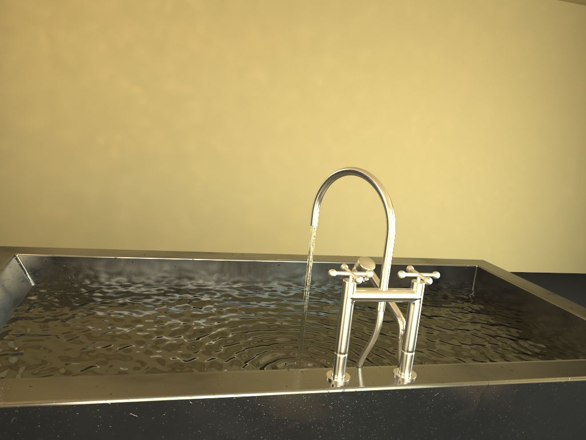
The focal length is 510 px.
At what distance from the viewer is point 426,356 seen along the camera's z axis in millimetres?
1535

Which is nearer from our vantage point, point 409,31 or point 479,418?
point 479,418

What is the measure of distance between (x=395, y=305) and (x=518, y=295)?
3.41ft

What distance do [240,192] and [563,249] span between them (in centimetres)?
350

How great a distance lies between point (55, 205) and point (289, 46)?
2291mm

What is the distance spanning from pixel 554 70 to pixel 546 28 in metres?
0.40

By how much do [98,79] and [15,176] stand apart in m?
0.98

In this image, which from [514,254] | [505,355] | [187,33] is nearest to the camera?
[505,355]

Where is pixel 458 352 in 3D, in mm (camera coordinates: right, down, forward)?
(522, 442, 1599)

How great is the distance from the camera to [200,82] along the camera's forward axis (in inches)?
162

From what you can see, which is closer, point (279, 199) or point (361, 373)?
point (361, 373)

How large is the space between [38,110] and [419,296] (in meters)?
3.65

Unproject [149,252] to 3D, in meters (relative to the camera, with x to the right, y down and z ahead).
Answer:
(-0.55, 0.16, 1.95)

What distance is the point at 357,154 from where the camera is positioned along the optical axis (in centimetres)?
457

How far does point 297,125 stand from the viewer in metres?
4.38

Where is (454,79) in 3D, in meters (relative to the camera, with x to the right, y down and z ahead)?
(1.48, -1.22, 4.66)

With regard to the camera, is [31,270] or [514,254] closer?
[31,270]

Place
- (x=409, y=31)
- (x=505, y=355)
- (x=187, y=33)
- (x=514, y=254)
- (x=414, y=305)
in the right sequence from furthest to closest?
1. (x=514, y=254)
2. (x=409, y=31)
3. (x=187, y=33)
4. (x=505, y=355)
5. (x=414, y=305)

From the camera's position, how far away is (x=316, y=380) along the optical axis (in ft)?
3.62

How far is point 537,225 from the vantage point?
5.21m

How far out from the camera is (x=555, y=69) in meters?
4.91

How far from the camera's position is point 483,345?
1.67 meters

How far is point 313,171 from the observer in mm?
4498
